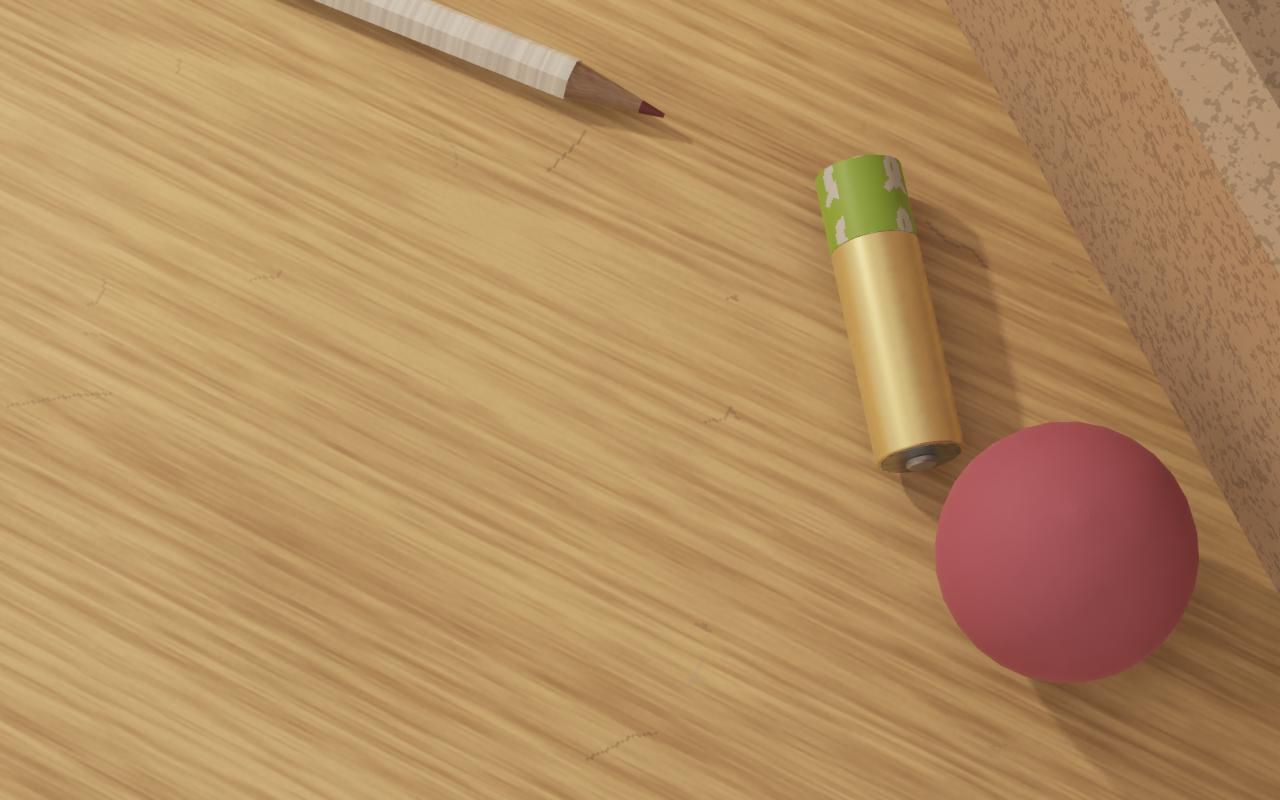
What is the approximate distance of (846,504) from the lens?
1.667ft

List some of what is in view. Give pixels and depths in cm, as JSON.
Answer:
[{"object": "ball", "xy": [1066, 552], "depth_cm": 46.5}]

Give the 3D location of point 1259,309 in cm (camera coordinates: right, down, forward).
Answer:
(8.8, -1.3, 45.4)

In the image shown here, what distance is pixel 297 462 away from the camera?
1.676 ft

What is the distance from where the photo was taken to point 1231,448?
1.620ft

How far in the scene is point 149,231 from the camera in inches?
20.62

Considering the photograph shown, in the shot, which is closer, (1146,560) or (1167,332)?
(1146,560)

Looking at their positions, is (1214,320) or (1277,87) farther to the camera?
(1277,87)

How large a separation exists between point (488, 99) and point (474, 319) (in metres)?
0.039

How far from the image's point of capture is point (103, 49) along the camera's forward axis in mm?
534

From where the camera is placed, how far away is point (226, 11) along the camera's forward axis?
536 millimetres

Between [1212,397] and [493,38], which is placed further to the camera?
[493,38]

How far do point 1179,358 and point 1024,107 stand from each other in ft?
0.167

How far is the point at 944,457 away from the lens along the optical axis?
1.655ft

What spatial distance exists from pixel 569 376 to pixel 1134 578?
0.333 ft

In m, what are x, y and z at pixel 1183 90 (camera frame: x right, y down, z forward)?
(0.077, -0.044, 0.449)

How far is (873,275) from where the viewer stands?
50.6 centimetres

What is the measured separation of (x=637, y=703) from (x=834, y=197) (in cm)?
8.7
